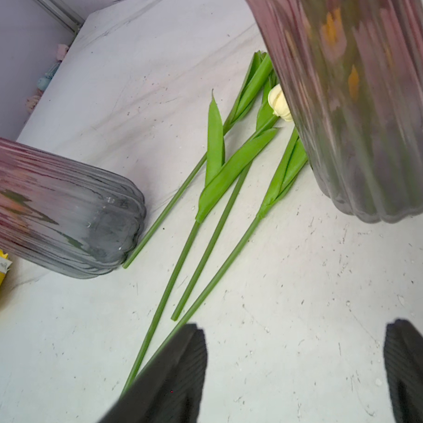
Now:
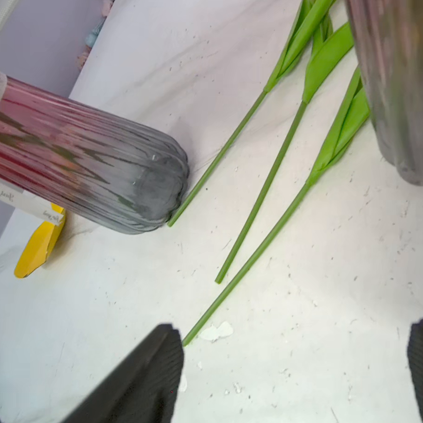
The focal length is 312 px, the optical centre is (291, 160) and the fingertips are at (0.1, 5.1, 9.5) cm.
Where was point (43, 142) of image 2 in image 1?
out of view
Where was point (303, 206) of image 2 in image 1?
[254, 239]
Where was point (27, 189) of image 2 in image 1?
out of view
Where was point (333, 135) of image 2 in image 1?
[280, 173]
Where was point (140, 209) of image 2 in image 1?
[94, 251]
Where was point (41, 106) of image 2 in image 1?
out of view
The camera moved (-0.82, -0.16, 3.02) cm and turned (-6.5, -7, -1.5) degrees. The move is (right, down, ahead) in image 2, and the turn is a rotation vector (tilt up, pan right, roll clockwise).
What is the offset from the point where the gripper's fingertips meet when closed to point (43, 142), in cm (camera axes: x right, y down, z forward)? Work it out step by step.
In image 1: out of view, so can't triangulate
Depth ≈ 23.5 cm
Right of the camera ≈ -18.7 cm
Down from the camera ≈ -1.2 cm
From the fingertips = (right, down, depth) - fingertips = (-18.7, -1.2, 23.5) - (0.1, 5.1, 9.5) = (-18.8, -6.3, 14.0) cm
Between the fingers? no
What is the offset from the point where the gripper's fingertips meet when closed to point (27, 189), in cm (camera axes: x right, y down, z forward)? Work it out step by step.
In image 1: out of view, so can't triangulate
Depth ≈ 24.3 cm
Right of the camera ≈ -20.6 cm
Down from the camera ≈ 2.1 cm
From the fingertips = (right, down, depth) - fingertips = (-20.6, 2.1, 24.3) - (0.1, 5.1, 9.5) = (-20.7, -3.0, 14.8) cm
Between the fingers? no
